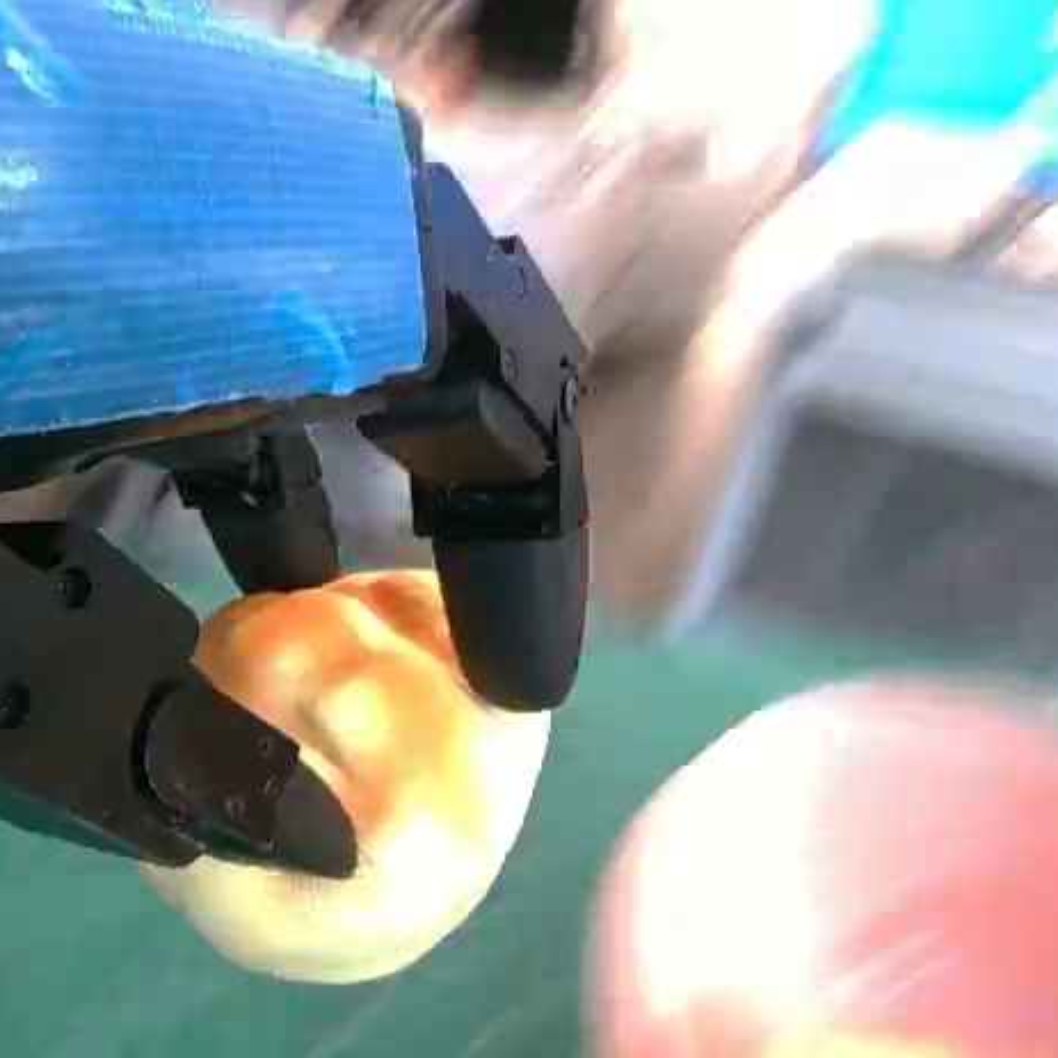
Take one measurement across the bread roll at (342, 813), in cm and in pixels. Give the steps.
Actual size: about 6.9 cm
Edge pixels: (301, 981), (403, 569)
Size in the image = sqrt((403 - 301)^2 + (981 - 569)^2) = 424 px
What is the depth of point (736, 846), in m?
0.228
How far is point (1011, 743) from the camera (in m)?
0.244
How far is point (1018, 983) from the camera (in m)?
0.240
